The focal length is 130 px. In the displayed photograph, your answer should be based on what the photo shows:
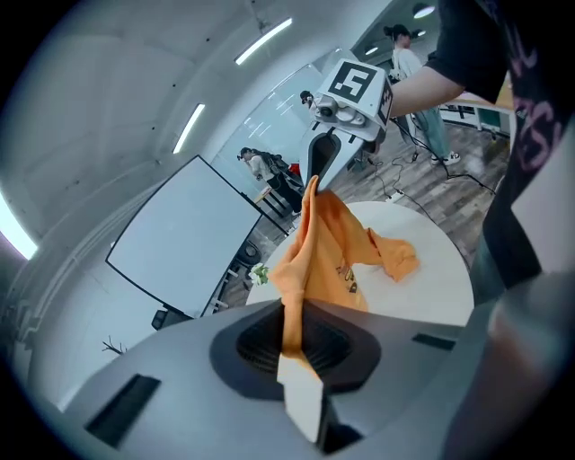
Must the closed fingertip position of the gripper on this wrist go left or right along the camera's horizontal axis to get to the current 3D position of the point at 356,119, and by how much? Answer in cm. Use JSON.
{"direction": "right", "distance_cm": 8.2}

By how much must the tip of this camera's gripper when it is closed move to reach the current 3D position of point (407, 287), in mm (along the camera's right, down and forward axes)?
(315, 95, 171)

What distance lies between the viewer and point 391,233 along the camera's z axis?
0.415 meters

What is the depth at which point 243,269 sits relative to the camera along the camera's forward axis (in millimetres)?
2909

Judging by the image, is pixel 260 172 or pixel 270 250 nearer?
pixel 260 172

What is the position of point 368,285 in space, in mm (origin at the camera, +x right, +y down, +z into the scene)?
(251, 166, 370)

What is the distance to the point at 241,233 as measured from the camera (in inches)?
49.66

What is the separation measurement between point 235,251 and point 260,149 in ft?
9.762

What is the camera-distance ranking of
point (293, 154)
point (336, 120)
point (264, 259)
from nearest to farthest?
point (336, 120), point (264, 259), point (293, 154)

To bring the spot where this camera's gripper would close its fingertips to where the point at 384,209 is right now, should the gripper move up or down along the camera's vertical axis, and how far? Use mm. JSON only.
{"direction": "up", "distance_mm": 148}

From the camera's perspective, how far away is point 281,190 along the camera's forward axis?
240.4 cm

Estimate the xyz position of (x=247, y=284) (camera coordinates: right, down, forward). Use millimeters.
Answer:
(-761, 981, 2392)

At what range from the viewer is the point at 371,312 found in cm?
31.3

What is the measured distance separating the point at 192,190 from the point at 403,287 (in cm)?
143.1

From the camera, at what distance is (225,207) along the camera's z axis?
118.0cm

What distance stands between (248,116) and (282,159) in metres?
1.372

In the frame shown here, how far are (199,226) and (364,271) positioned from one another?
1182mm

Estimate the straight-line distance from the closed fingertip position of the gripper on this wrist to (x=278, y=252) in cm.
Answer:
78.6

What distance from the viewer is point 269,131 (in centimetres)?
282.0

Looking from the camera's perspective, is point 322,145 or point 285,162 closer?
point 322,145

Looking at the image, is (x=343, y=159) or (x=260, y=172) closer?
(x=343, y=159)

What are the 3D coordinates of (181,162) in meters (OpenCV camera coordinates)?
(-3.139, -2.061, 3.099)

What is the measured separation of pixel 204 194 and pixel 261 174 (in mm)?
1386

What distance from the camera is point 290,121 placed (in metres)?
2.660

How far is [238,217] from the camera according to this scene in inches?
49.49

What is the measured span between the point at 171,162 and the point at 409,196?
524.7 cm

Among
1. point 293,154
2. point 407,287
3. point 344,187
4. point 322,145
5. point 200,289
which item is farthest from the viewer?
point 293,154
